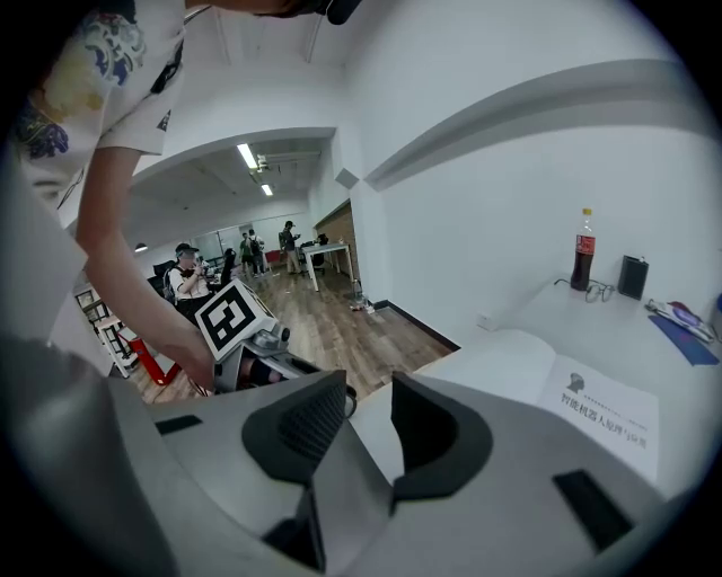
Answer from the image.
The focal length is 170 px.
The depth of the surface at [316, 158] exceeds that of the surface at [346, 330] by 156cm.
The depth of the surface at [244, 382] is 14cm.
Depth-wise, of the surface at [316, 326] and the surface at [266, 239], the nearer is the surface at [316, 326].
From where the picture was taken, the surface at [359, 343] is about 156cm away.
